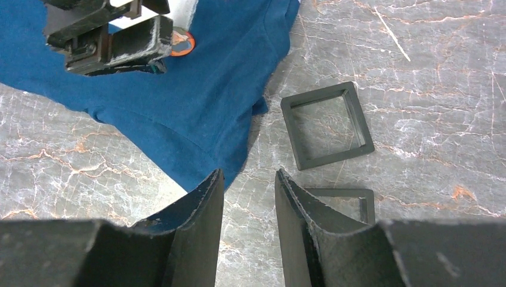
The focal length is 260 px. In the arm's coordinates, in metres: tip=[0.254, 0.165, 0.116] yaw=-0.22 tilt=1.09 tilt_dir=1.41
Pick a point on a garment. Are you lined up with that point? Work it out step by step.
Garment: pixel (181, 110)
Going straight down, the gripper lands at: (263, 182)
Offset right in the picture: about -0.081 m
Offset up in the picture: about 0.071 m
Picture right, in the arm's axes = (cos(yaw), sin(yaw)) = (cos(-0.22), sin(-0.22)) = (0.976, -0.218)
Picture up, in the arm's axes = (-sin(yaw), cos(yaw)) = (0.218, 0.976)
Move = offset right * picture right + offset up * picture up = -0.081 * (0.976, -0.218) + 0.071 * (0.218, 0.976) = (-0.064, 0.087) m
Target = tip + move = (0.254, 0.165) + (-0.064, 0.087) = (0.190, 0.252) m
Length of the move = sqrt((-0.064)^2 + 0.087^2) = 0.108 m
Lined up (within 0.02 m)? 0.108 >= 0.02, so no
